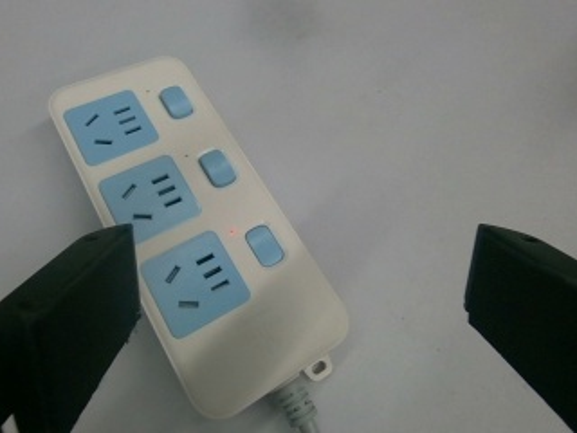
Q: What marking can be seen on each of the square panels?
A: Each square panel has a group of dark slots, some straight and some slanted.
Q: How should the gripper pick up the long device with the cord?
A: Grip it across its narrow sides, keep clear of the slots and buttons, and avoid pulling on the cord.
Q: Please estimate how far the spot at pixel x=118, y=273 lies from the power strip at pixel x=195, y=239. Reply in plain English.
A: Going straight from the spot at pixel x=118, y=273 to the power strip at pixel x=195, y=239 covers 0.080m.
Q: I'm trying to figure out if the power strip at pixel x=195, y=239 or the spot at pixel x=485, y=145 is closer to the camera. Which? Reply in plain English.
A: Looking at the power strip at pixel x=195, y=239 and the spot at pixel x=485, y=145, the camera sits closer to the power strip at pixel x=195, y=239.
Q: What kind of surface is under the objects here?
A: It is a plain, smooth, pale grey surface.
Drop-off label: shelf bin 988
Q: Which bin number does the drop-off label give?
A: Bin 988
